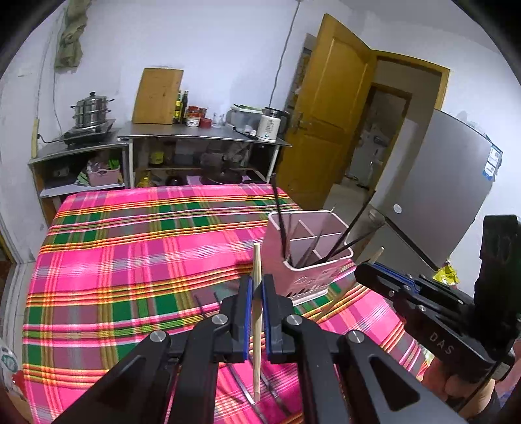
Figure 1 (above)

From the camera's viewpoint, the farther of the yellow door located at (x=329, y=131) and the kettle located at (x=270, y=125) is the yellow door.
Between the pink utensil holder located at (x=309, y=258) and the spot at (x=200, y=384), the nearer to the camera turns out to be the spot at (x=200, y=384).
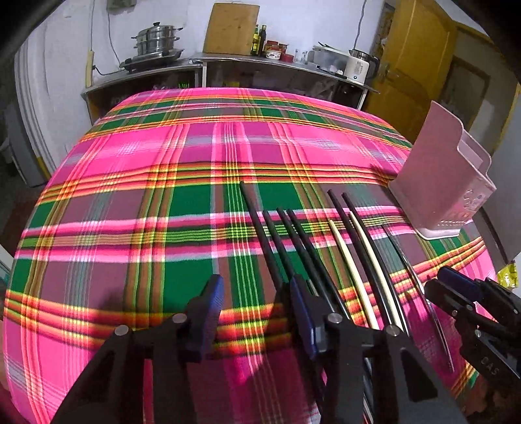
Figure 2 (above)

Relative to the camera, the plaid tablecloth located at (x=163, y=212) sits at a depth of 0.15 m.
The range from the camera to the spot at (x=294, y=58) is 1.02 m.
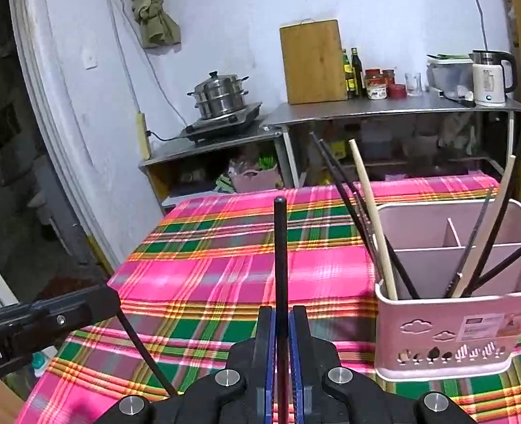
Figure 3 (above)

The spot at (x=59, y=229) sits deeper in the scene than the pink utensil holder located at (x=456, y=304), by 1.73 m.
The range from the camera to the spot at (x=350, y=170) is 1.60 m.
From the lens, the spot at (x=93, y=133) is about 1.20 m away.
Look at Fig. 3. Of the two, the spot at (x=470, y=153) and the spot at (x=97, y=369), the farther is the spot at (x=470, y=153).
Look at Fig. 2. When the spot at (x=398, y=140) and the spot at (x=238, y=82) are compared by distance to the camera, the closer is the spot at (x=398, y=140).
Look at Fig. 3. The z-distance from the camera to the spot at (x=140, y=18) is 1.41 m.
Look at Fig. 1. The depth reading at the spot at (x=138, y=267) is 0.31 m.
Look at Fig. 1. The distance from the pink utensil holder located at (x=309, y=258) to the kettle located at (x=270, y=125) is 1.17 m.
